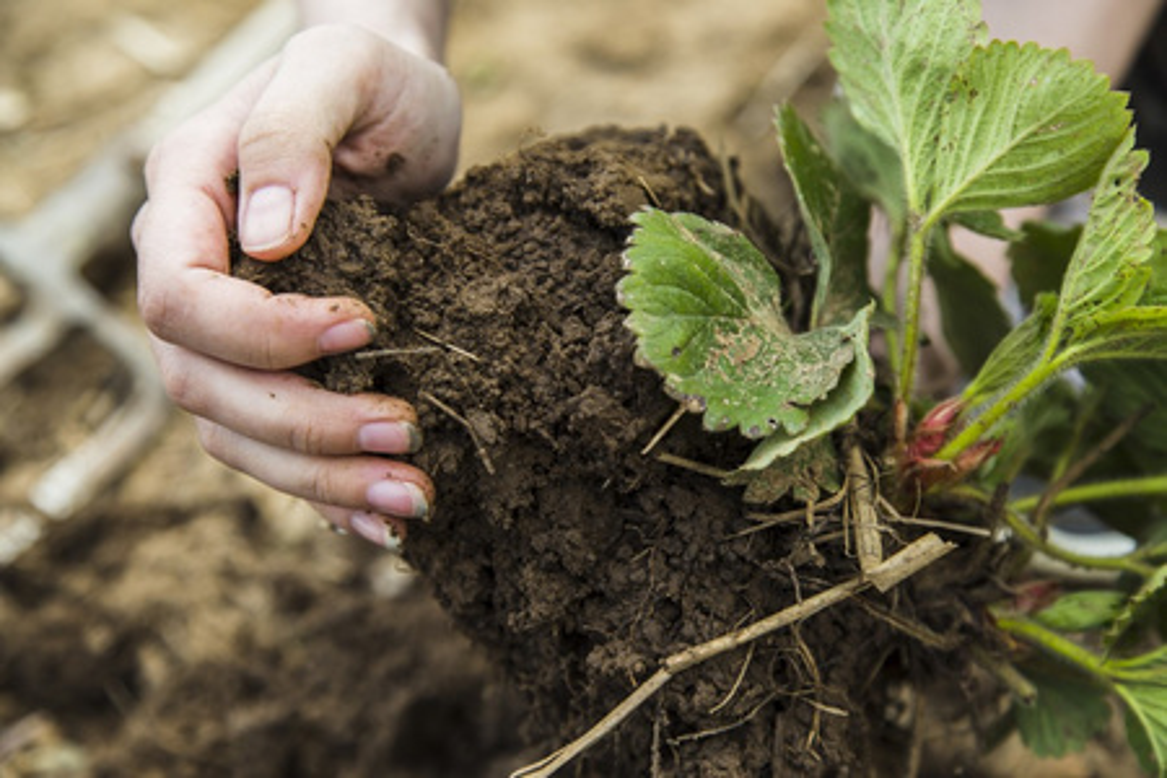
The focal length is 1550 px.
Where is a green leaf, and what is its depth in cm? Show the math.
Position in the image: (724, 328)
Endpoints: (634, 216), (810, 424)
Size in pixels = sqrt((810 - 634)**2 + (424 - 216)**2) = 272 px
Real size ~ 6.0 cm
Distance from the camera = focal length * real size / size in pixels = 1550 * 6.0 / 272 = 34.2 cm
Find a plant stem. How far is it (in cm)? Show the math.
Position in the image: (1056, 548)
Endpoints: (953, 491), (1152, 574)
Size in pixels = sqrt((1152 - 953)**2 + (574 - 491)**2) = 216 px
Real size ~ 5.4 cm
Distance from the camera = focal length * real size / size in pixels = 1550 * 5.4 / 216 = 38.8 cm
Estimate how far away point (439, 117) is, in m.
0.413
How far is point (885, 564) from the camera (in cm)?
34.2
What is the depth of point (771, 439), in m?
0.337
